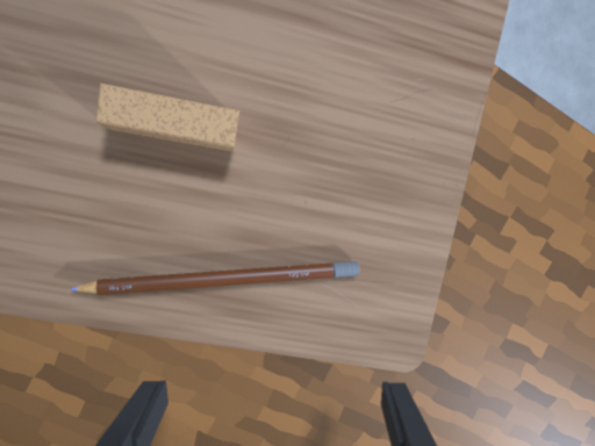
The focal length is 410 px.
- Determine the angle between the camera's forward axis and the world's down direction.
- roughly 11 deg
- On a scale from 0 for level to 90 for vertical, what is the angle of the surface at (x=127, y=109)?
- roughly 0 deg
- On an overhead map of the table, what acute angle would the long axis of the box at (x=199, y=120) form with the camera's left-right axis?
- roughly 10 deg
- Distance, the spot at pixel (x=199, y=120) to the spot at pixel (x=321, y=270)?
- roughly 0.092 metres
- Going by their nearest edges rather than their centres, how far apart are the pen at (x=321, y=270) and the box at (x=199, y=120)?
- roughly 0.058 metres
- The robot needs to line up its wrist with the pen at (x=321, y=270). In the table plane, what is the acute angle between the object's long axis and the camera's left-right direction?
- roughly 2 deg
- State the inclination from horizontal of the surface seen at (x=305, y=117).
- roughly 0 deg
